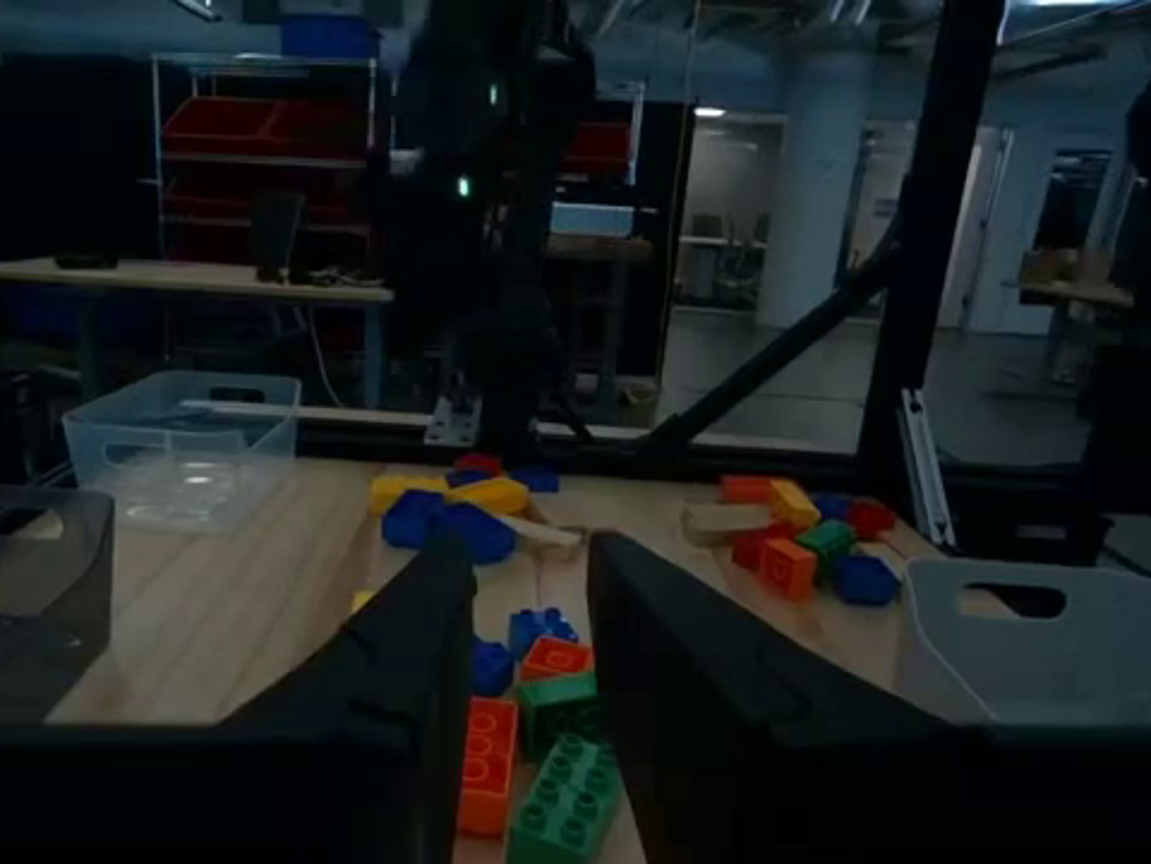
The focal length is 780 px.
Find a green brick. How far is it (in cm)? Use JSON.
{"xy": [562, 819], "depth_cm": 30.8}
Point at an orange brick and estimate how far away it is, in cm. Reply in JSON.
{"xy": [492, 711], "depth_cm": 36.7}
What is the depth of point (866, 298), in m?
0.715
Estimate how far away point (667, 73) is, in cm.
382.1
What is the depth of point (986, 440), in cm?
292.3
